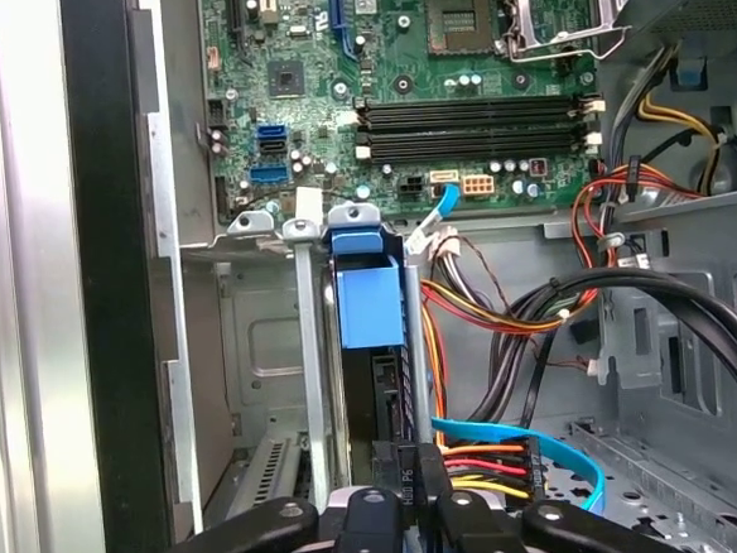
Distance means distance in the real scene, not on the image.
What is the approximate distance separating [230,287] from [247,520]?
23.0 cm

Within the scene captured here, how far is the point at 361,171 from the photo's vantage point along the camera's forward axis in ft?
1.02

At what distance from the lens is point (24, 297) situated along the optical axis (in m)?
0.32

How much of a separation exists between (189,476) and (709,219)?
0.25 m

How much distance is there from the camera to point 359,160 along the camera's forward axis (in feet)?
1.02

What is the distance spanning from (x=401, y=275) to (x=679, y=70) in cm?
28.9

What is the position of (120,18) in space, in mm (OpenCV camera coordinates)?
(-74, -77, 148)

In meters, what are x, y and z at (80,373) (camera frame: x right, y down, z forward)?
(-0.185, 0.062, 0.320)

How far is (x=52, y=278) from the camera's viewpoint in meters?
0.32

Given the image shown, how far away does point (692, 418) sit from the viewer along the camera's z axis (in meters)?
0.26

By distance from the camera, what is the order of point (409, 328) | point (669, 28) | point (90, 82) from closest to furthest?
point (90, 82), point (409, 328), point (669, 28)

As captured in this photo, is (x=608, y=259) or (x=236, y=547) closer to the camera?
(x=236, y=547)

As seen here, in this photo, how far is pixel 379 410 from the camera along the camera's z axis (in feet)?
0.57

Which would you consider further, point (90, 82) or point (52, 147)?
point (52, 147)

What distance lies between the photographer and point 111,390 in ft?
0.49

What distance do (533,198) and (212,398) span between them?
22.8 cm

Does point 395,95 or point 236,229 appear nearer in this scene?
point 236,229

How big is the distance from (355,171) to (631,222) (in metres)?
0.17

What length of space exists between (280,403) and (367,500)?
0.707 feet

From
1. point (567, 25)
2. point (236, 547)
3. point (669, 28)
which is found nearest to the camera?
point (236, 547)

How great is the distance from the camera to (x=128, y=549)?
0.15 m

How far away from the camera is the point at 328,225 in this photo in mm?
168

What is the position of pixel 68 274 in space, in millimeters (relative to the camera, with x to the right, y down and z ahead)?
(-192, -1, 319)
